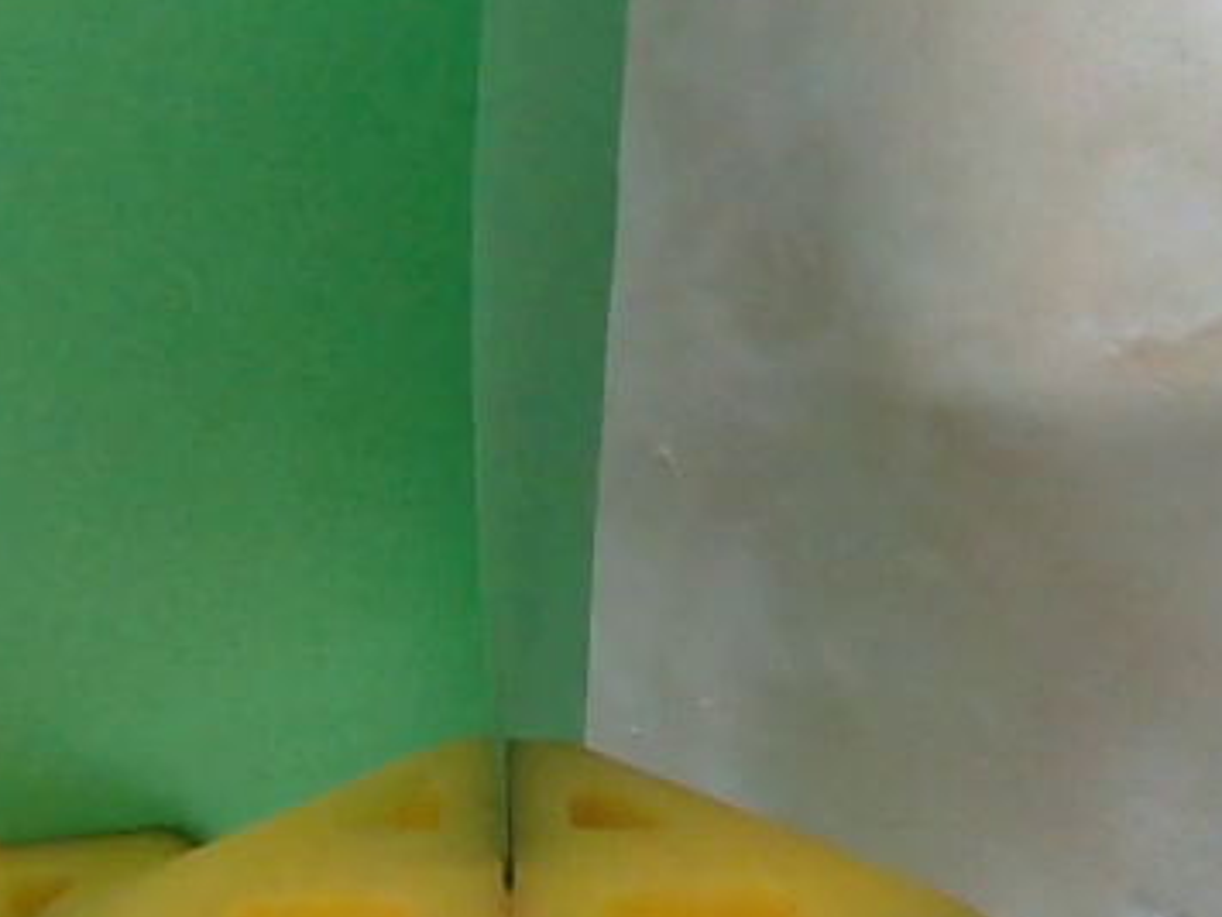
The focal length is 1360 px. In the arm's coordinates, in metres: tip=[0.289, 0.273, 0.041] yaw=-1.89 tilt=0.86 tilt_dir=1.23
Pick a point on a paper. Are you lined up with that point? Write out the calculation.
Paper: at (70, 235)
Spot straight below the gripper: (785, 621)
Error right in the picture ≈ -0.022 m
Error up in the picture ≈ 0.041 m
Picture right, in the arm's axes = (cos(yaw), sin(yaw)) = (cos(-1.89), sin(-1.89)) = (-0.314, -0.949)
Picture up, in the arm's axes = (-sin(yaw), cos(yaw)) = (0.949, -0.314)
Move = error right × picture right + error up × picture up = -0.022 × (-0.314, -0.949) + 0.041 × (0.949, -0.314) = (0.046, 0.008) m
Goal = tip + move = (0.289, 0.273) + (0.046, 0.008) = (0.335, 0.281) m
Distance to move = √(0.046² + 0.008²) = 0.047 m
Lined up (within 0.02 m)? 0.047 ≥ 0.02, so no
